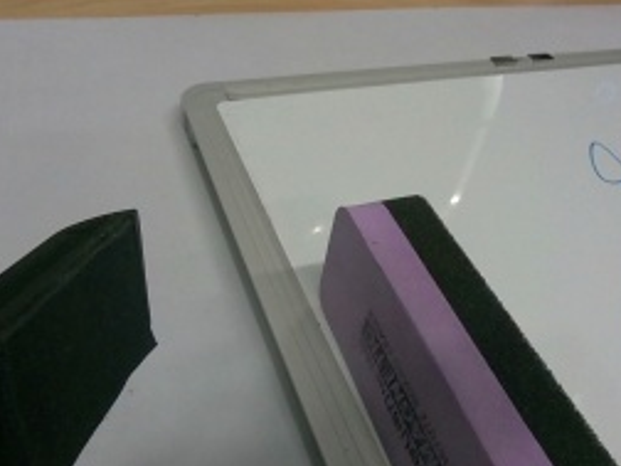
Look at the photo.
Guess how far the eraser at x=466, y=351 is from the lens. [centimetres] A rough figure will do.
13
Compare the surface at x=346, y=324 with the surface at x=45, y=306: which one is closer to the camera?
surface at x=45, y=306
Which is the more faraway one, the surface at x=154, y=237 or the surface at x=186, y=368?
surface at x=154, y=237
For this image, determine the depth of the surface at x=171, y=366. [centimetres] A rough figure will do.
19
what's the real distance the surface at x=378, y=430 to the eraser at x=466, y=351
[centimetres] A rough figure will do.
5
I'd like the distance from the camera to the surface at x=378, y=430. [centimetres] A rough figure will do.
16
